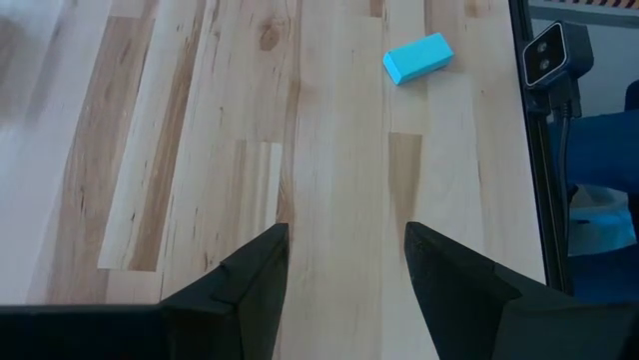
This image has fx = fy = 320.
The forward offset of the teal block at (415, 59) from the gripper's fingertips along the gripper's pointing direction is 22.7 centimeters.
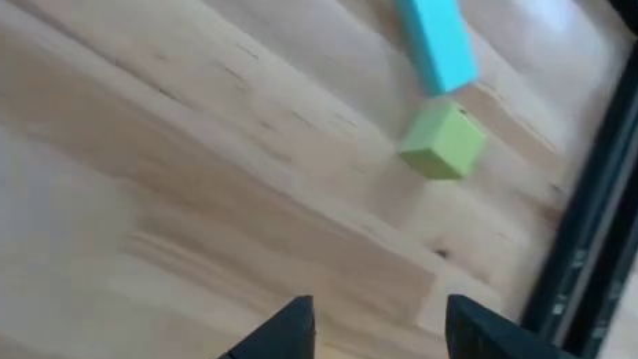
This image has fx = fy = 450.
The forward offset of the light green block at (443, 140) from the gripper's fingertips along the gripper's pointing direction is 14.7 centimeters.
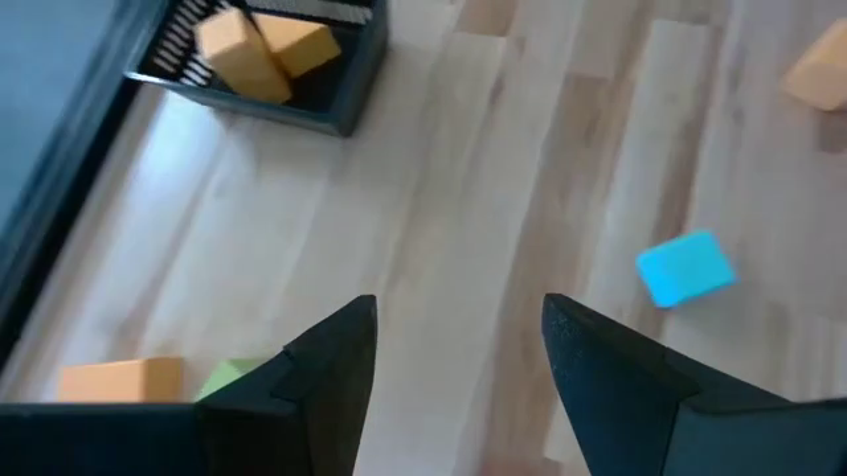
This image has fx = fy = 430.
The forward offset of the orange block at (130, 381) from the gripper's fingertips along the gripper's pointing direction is 11.2 centimeters.
